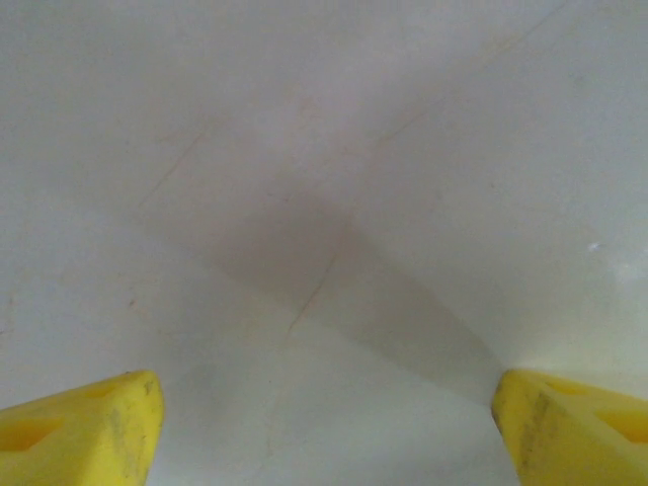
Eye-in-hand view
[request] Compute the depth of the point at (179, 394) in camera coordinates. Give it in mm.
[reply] 113 millimetres
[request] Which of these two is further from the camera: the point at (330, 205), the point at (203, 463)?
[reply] The point at (203, 463)
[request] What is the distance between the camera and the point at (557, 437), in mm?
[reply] 73 millimetres
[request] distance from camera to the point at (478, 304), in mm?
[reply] 86 millimetres
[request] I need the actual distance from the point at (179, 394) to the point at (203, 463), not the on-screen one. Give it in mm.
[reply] 24 millimetres
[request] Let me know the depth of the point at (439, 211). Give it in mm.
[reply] 82 millimetres
